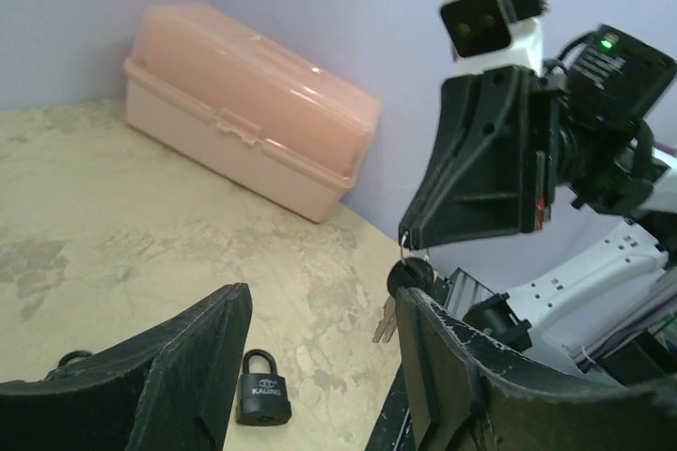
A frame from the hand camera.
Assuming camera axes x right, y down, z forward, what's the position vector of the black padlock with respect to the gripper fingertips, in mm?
(-76, 159, 272)
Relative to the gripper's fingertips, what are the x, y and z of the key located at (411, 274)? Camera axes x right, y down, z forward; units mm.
(44, 0, 69)
